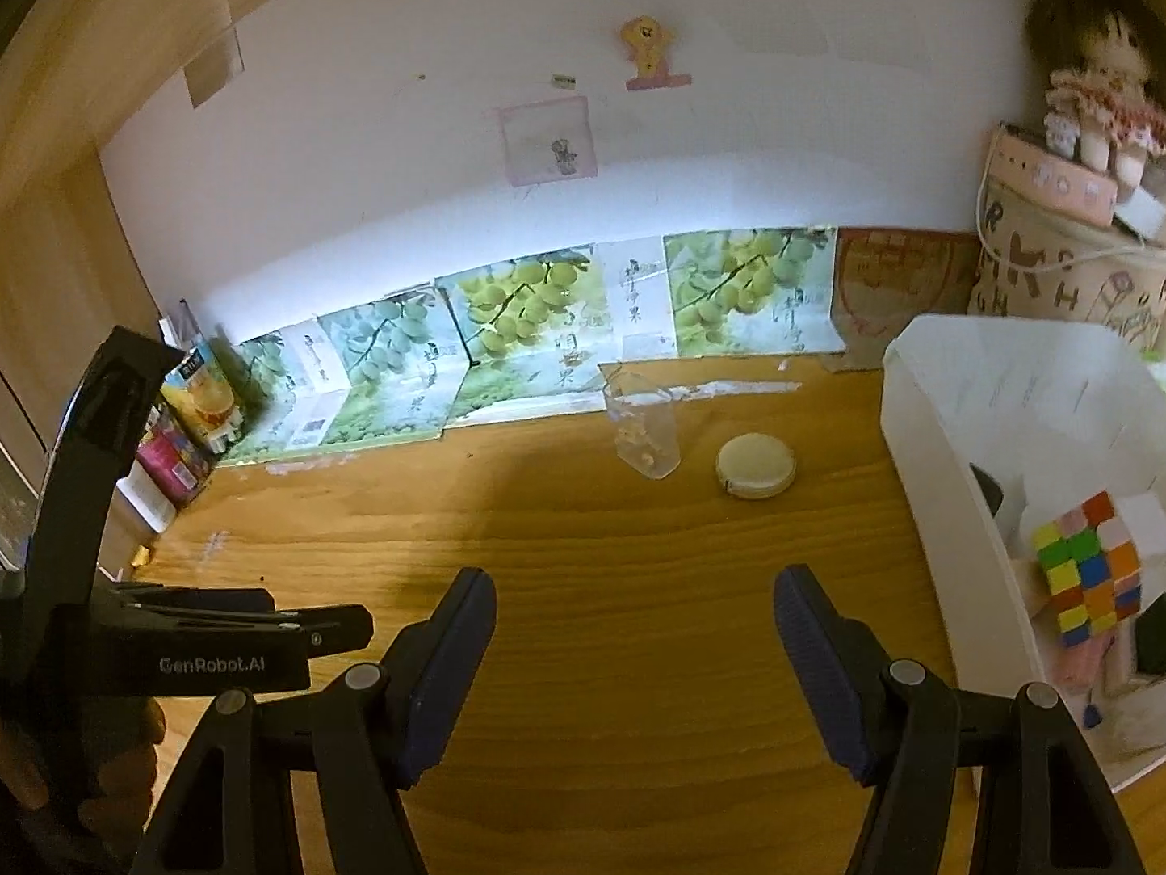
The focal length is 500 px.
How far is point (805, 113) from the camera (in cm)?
32.2
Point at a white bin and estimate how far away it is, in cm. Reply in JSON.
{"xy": [945, 487], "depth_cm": 23.1}
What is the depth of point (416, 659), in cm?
7.5
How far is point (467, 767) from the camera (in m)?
0.216
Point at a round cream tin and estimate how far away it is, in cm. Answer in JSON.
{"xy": [755, 467], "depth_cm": 32.3}
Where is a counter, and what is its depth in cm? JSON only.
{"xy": [549, 519], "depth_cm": 33.5}
